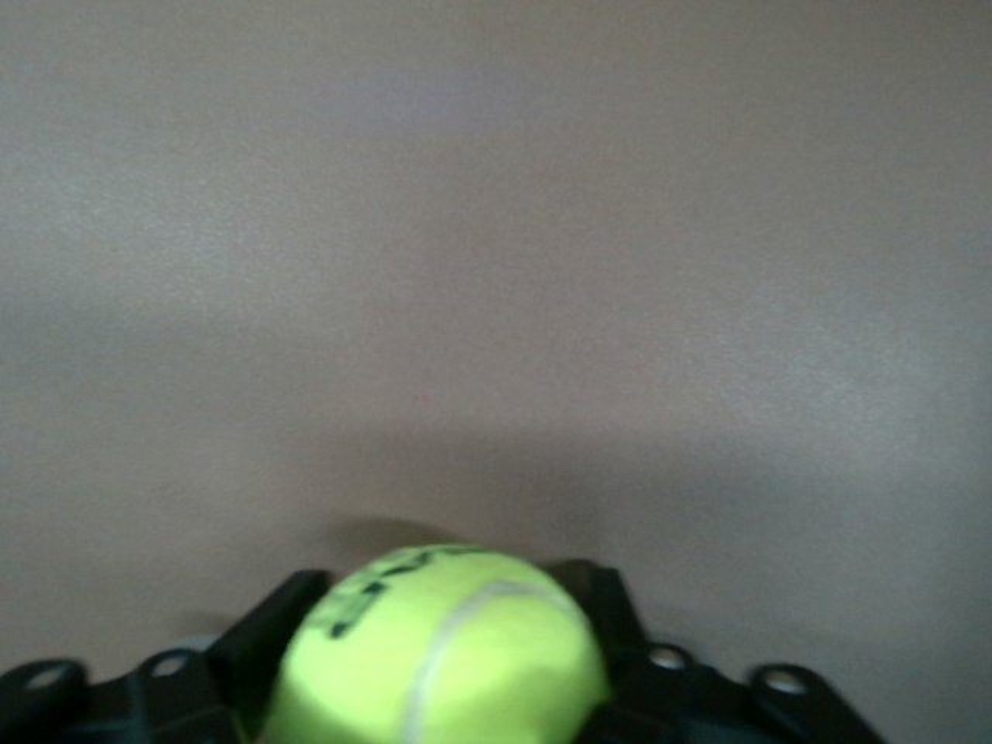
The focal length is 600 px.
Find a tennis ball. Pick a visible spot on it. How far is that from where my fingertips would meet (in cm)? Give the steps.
Where the fingertips would meet: at (460, 592), depth ≈ 16.4 cm
Tennis ball: at (445, 644), depth ≈ 10.2 cm
Forward = object depth − fingertip depth = 10.2 − 16.4 = -6.2 cm
Right of the fingertips ≈ 0.2 cm
Down from the fingertips ≈ -1.4 cm
Distance = √(forward² + right² + down²) = √((-6.2)² + 0.2² + (-1.4)²) = 6.4 cm
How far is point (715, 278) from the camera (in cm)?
15.6
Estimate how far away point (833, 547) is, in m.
0.160
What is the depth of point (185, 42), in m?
0.143
